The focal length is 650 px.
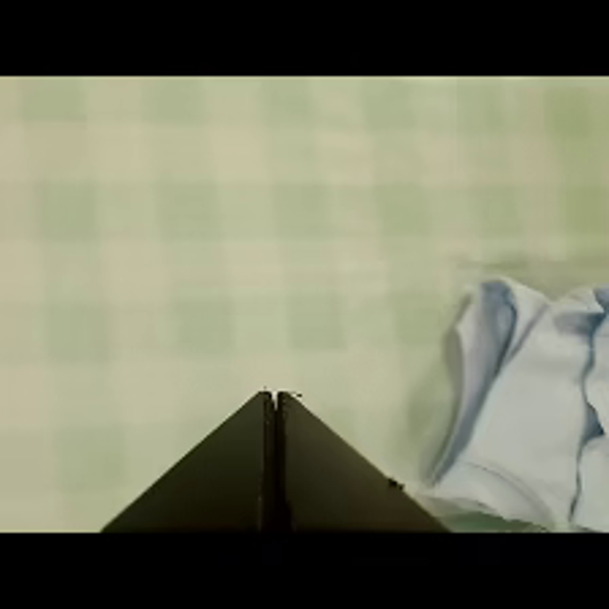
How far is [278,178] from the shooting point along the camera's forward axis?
1.498 ft

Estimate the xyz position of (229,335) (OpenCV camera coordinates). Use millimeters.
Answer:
(-36, 14, 435)

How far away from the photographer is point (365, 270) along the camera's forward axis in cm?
46.6

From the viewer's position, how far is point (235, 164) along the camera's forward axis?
450mm

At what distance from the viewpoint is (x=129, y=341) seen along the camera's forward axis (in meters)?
0.418

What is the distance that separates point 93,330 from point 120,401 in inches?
1.89

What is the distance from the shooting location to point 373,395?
1.497ft

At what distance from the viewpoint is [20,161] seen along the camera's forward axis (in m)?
0.413

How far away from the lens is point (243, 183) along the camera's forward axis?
0.450 meters

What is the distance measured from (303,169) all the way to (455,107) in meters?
0.137

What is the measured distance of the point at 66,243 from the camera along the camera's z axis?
1.360 ft

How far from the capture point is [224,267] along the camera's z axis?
0.439 metres

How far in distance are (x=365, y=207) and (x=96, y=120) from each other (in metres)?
0.193

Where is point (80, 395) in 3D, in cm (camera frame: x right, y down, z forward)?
(-12.7, 5.0, 40.6)

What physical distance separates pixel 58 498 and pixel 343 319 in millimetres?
218

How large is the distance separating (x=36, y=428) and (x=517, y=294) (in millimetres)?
350

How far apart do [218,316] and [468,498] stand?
0.724ft

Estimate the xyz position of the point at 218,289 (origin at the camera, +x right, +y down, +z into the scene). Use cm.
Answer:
(-4.3, -1.7, 43.6)
